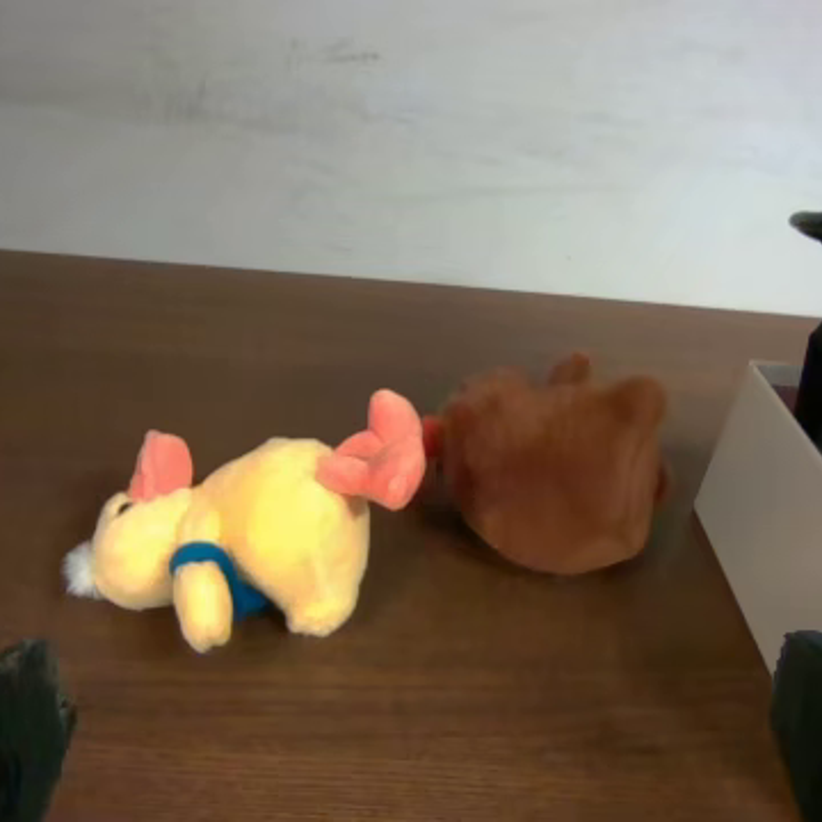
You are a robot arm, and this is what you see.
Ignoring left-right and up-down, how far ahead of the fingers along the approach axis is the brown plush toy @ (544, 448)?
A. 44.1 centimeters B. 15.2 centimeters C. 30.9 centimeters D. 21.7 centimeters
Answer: D
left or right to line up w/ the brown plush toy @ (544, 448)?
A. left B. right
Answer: B
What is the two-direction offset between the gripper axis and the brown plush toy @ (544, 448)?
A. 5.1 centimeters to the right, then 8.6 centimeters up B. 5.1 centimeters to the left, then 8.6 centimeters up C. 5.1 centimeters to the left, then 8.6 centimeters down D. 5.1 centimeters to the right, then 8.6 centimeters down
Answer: D
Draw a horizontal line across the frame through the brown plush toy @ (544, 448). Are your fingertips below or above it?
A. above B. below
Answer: B
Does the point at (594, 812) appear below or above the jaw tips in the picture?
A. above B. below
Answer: B
